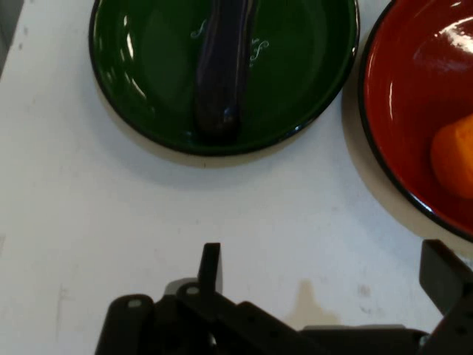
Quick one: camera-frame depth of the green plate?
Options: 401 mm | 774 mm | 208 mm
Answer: 401 mm
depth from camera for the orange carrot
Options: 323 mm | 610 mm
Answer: 323 mm
